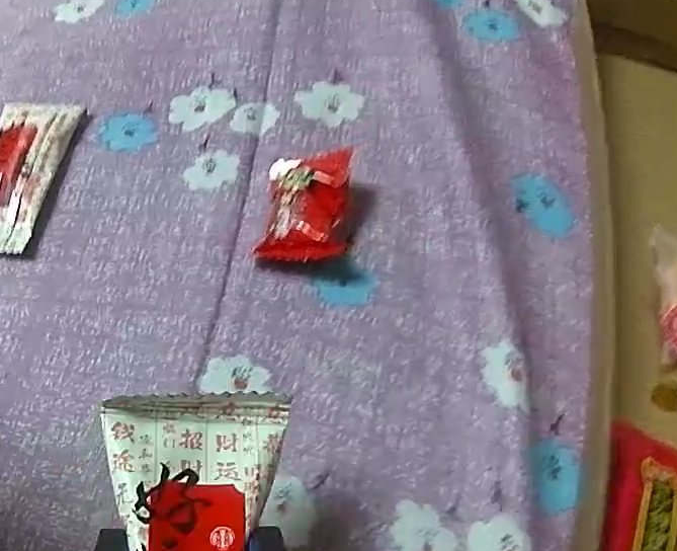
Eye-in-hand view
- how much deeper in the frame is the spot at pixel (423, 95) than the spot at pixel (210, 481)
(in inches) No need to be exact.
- 4 in
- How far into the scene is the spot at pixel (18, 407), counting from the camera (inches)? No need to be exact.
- 7 in
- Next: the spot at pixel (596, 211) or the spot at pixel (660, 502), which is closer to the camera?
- The spot at pixel (660, 502)
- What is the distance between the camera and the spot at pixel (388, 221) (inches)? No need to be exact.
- 8 in
